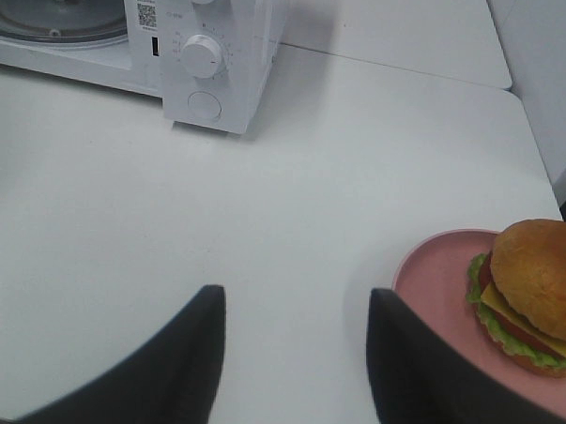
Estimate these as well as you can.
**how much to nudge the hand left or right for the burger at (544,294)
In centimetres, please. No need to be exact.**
right: 19cm

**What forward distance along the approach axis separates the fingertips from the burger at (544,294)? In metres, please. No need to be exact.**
0.20m

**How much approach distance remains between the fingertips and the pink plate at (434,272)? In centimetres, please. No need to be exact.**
28cm

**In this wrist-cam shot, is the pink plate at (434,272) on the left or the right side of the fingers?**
right

